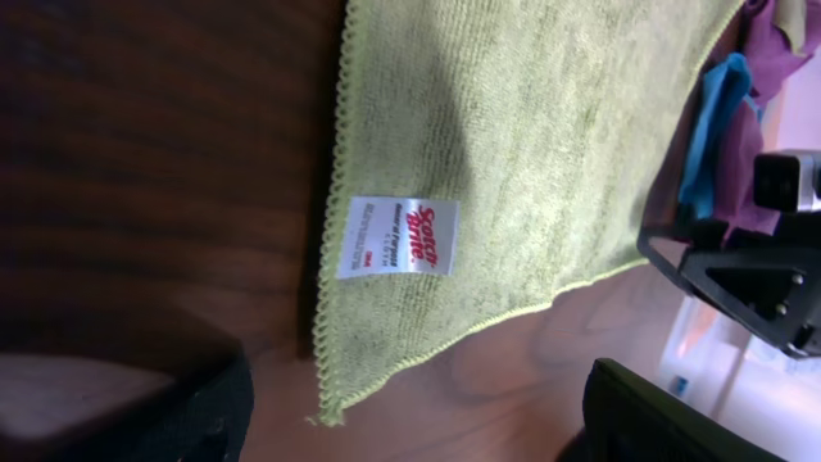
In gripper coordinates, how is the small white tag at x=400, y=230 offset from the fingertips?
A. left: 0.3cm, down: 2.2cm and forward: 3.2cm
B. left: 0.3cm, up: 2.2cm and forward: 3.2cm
B
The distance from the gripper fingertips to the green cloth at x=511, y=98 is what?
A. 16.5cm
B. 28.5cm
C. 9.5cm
C
